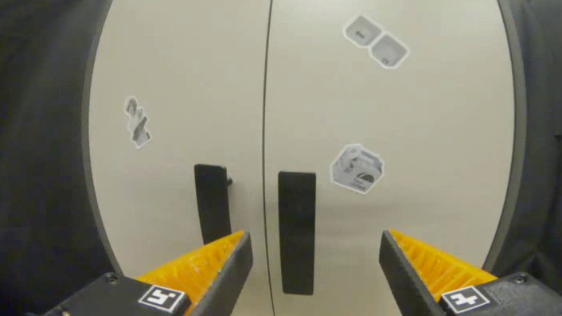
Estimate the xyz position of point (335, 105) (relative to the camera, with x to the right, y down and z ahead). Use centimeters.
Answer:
(4.7, -5.2, 21.5)

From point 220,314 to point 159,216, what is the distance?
220 millimetres

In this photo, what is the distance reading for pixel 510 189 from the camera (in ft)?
0.621

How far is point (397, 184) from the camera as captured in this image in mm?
215

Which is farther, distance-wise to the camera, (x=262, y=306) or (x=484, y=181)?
(x=262, y=306)

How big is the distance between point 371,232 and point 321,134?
0.118 metres

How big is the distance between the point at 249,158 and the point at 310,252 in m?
0.116

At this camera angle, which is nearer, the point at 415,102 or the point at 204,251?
the point at 204,251

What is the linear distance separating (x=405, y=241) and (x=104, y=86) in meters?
0.359

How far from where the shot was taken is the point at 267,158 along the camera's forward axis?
0.237 metres

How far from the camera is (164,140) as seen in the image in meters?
0.259

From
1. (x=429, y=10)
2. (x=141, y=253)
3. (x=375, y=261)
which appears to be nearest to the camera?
(x=429, y=10)

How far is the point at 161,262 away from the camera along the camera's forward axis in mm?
291

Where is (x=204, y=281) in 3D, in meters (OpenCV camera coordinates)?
(-0.036, 0.063, 0.099)

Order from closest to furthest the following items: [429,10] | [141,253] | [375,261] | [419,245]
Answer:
[419,245] → [429,10] → [375,261] → [141,253]

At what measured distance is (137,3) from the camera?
0.241 metres

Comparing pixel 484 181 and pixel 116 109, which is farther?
pixel 116 109

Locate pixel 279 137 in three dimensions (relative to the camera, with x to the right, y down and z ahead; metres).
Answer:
(-0.002, -0.021, 0.231)

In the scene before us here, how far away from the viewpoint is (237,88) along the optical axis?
9.31 inches

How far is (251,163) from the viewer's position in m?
0.246

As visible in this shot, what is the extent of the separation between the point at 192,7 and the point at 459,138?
1.067 ft

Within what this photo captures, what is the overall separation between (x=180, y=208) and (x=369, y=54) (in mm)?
266

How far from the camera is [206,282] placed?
9.8 cm
